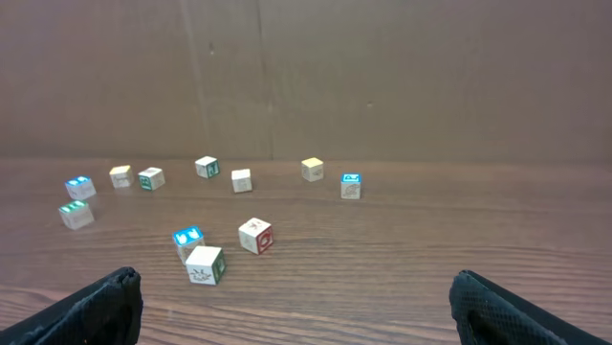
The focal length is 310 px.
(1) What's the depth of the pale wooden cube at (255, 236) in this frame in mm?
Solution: That's 375 millimeters.
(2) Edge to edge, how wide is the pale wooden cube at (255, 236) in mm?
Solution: I'd put it at 46 millimeters.
